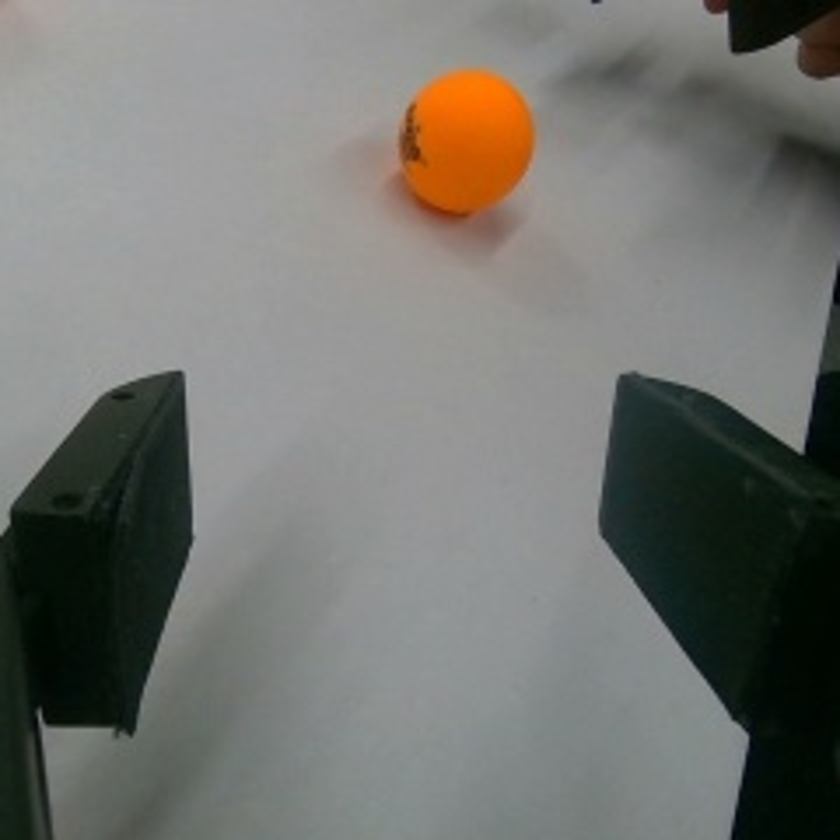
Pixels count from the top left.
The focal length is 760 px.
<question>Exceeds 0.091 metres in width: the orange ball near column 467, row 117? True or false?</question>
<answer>False</answer>
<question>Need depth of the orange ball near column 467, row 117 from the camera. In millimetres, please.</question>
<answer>211 millimetres</answer>
